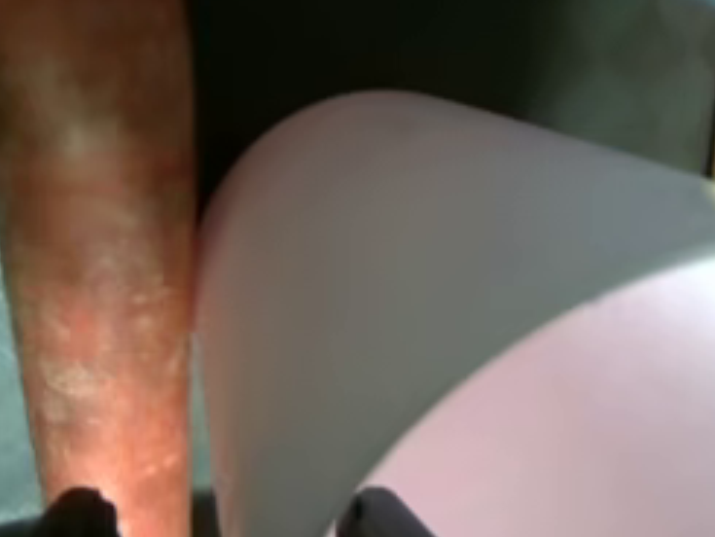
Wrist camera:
How far from the camera would you say the point at [617, 240] is?
(a) 13 cm
(b) 8 cm
b
Report the depth value at the point at [293, 7].
(a) 21 cm
(b) 50 cm
(c) 33 cm
(d) 14 cm
d
What's the distance to the point at [199, 340] from the camera position?
(a) 6 cm
(b) 28 cm
(c) 13 cm
(d) 62 cm
c
Depth estimate for the point at [10, 483], please.
(a) 16 cm
(b) 4 cm
(c) 2 cm
(d) 8 cm
a
How far off is the point at [16, 68] from whoever took this picture?
(a) 11 cm
(b) 22 cm
a
Estimate the distance from the camera to the point at [710, 141].
(a) 39 cm
(b) 85 cm
(c) 8 cm
(d) 18 cm
d
Depth estimate for the point at [576, 512], please.
(a) 24 cm
(b) 13 cm
(c) 46 cm
b
